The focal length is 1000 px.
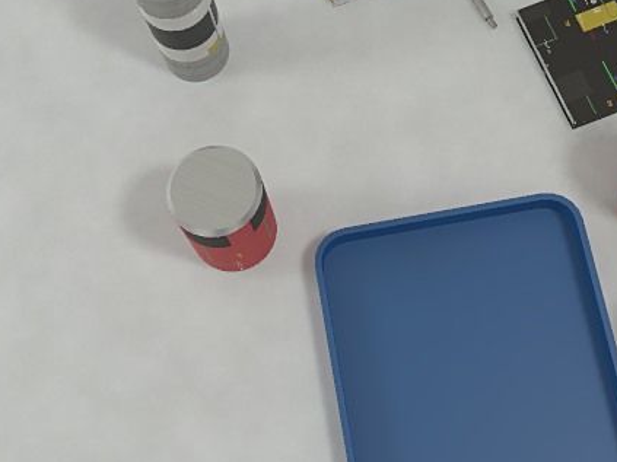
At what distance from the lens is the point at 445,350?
0.815 meters

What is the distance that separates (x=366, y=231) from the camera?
0.829 metres

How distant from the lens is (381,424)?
2.630ft

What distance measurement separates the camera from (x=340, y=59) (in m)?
0.905

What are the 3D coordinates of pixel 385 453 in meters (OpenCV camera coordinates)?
(0.061, 0.176, 0.795)

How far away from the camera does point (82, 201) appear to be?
88.3cm

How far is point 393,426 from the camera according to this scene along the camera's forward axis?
2.627ft

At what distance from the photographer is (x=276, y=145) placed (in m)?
0.885

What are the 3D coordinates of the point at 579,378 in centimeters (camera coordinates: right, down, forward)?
(21.6, 11.7, 80.0)

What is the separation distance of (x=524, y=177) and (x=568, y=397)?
0.189 metres

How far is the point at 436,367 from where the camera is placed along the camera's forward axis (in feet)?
2.663

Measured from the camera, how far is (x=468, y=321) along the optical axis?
2.693 ft

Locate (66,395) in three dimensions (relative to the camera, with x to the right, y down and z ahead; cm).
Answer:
(-20.0, 13.6, 83.3)

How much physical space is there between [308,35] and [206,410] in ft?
1.144
